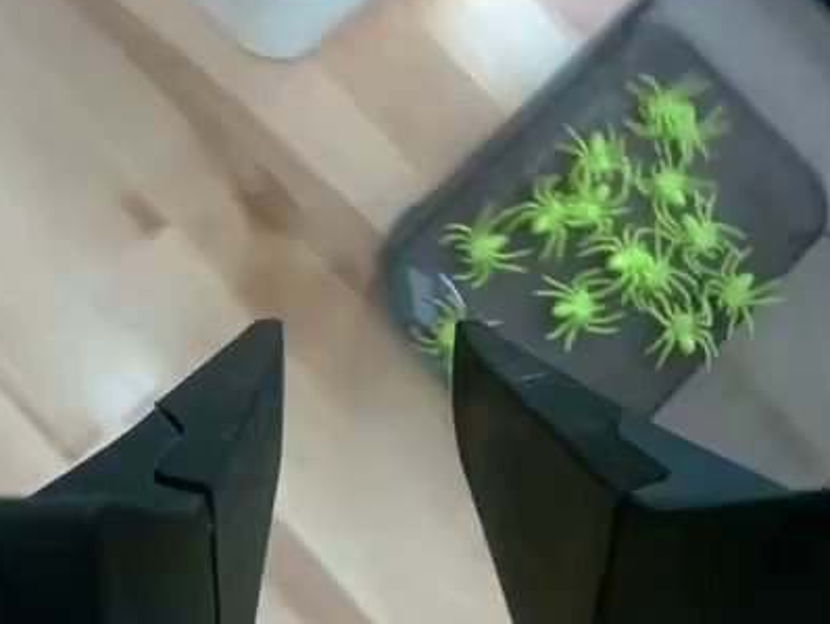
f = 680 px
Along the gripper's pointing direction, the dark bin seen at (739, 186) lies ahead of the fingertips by 17 centimetres.
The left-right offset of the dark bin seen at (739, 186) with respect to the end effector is 16 centimetres right.
